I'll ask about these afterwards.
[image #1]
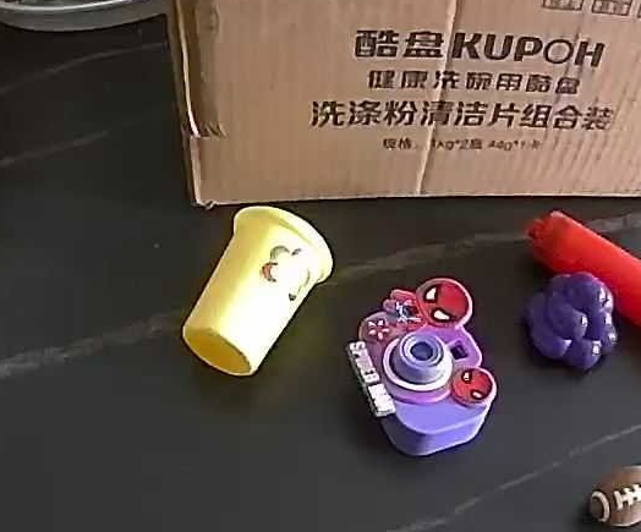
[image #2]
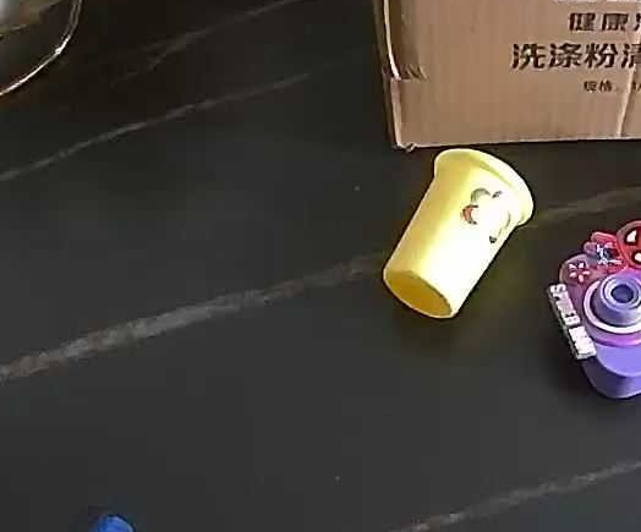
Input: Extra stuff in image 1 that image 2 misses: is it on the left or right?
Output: Right
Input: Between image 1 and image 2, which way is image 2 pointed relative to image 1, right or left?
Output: Left
